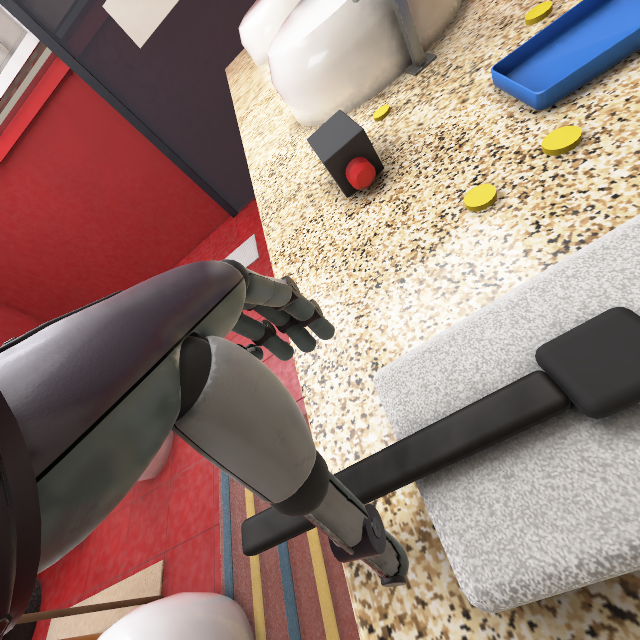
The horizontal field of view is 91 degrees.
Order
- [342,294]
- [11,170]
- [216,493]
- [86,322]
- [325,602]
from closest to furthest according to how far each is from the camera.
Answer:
[86,322] < [342,294] < [325,602] < [216,493] < [11,170]

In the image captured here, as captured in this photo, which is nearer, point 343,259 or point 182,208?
point 343,259

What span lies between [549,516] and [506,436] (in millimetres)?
46

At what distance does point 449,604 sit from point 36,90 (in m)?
3.490

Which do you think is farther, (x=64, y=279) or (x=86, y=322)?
(x=64, y=279)

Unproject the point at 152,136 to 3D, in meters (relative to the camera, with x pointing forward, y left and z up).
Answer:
(2.560, 1.371, 1.502)

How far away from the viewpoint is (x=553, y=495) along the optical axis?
0.185m

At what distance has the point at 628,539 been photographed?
162mm

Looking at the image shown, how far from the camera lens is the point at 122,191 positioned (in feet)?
9.405

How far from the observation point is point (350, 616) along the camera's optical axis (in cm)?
99.6

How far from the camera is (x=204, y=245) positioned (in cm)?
330.7

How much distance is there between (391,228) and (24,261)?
4.028 meters

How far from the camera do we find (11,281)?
319.2 centimetres

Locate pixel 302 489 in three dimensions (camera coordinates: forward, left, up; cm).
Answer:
(9.7, 0.5, -5.2)

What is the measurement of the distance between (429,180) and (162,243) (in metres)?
3.424

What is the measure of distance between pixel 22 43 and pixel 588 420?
342.6 cm

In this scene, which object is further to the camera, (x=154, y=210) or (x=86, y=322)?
(x=154, y=210)

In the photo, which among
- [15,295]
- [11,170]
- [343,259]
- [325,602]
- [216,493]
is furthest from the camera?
[15,295]

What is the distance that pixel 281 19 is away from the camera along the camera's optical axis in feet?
4.616

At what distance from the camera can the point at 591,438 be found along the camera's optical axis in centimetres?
18.8

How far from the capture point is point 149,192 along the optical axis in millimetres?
2927

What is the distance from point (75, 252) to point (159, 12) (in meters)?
2.230

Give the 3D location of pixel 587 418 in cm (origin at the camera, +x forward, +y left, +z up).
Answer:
(19.3, -16.5, -6.1)
